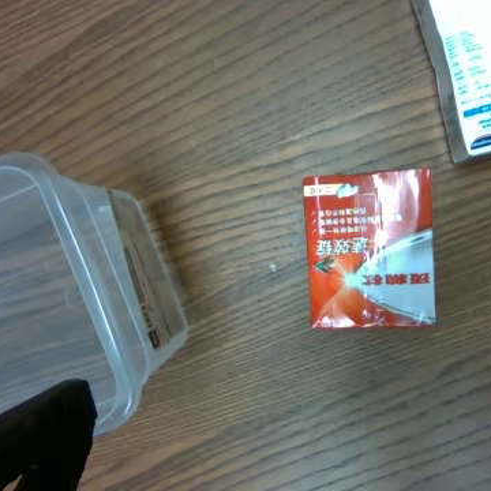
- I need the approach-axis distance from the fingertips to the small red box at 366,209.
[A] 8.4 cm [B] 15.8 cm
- B
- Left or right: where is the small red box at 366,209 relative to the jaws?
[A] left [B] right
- B
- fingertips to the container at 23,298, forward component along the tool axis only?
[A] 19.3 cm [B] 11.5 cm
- A
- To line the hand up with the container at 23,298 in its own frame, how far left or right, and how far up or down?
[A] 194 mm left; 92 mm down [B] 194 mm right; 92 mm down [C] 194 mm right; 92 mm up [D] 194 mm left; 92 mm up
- A
